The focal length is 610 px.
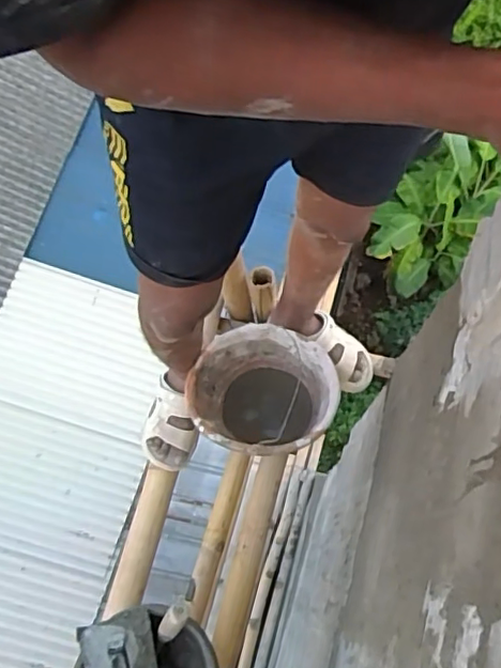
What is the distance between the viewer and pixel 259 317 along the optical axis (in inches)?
56.73

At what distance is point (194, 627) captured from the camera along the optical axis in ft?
3.304

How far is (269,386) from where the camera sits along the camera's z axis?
1258 mm

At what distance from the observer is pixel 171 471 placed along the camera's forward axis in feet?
4.156

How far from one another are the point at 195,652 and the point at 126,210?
0.805 m

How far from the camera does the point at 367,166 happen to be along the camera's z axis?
2.540ft

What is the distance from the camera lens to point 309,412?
127.7 centimetres

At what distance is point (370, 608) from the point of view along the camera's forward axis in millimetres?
936

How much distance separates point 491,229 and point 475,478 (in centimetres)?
31.3

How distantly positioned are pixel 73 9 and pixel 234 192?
357 millimetres

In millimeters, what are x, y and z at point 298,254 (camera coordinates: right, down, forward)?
(84, -136, 1062)

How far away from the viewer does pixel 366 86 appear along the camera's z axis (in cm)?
32.3

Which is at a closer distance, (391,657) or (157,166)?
(157,166)

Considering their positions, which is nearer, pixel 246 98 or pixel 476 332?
pixel 246 98

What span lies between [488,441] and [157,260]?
422mm

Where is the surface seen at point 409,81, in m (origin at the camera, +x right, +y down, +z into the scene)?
(0.081, -0.127, 0.313)

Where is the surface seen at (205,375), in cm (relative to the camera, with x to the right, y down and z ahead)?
(-8.8, 8.4, 120.6)

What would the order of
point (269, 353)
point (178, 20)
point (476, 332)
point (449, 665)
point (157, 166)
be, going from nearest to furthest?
point (178, 20)
point (449, 665)
point (157, 166)
point (476, 332)
point (269, 353)

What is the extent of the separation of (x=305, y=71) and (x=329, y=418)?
85.4 cm

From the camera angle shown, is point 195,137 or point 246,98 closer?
point 246,98

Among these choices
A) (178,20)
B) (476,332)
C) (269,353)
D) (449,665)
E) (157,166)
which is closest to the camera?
(178,20)

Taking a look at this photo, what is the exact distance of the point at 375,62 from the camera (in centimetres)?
31.7

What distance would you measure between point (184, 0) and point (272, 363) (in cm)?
97.5
